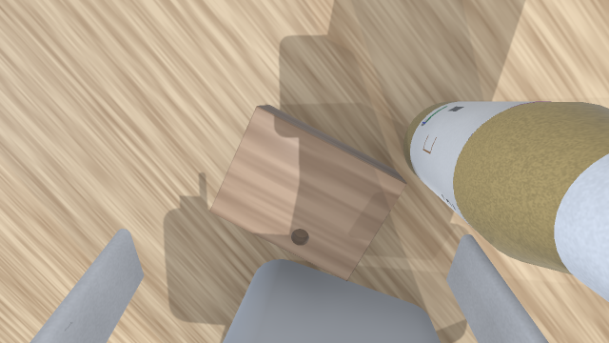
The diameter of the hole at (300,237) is 0.8 cm.
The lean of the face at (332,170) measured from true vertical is 90°.
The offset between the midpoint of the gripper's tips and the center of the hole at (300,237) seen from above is 1.2 cm.
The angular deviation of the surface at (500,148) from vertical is 20°.
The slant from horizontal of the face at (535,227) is 70°.
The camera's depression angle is 76°.
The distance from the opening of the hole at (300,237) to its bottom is 0.9 cm.
